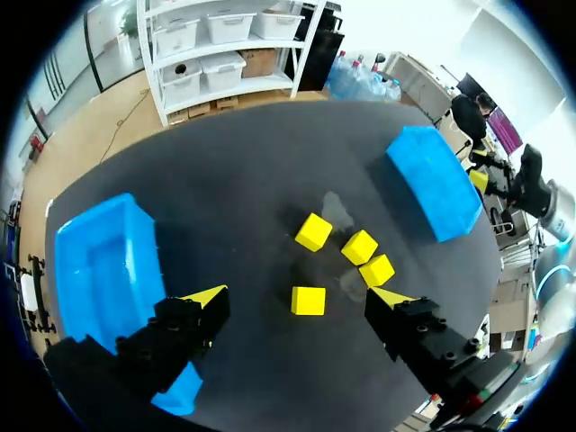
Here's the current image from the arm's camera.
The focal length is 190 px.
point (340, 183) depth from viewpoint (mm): 285
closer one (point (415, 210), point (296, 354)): point (296, 354)
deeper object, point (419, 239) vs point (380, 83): point (380, 83)
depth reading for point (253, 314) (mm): 193
